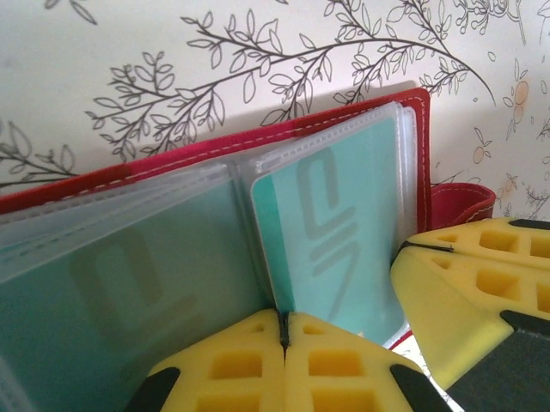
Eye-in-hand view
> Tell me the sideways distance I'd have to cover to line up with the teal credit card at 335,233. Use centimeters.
Right 1.5 cm
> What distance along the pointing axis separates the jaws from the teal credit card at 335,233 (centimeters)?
1.3 cm
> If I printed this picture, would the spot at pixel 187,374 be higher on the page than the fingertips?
No
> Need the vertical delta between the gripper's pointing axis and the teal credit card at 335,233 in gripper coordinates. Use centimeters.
Up 2.3 cm
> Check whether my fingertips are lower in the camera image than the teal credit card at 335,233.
Yes
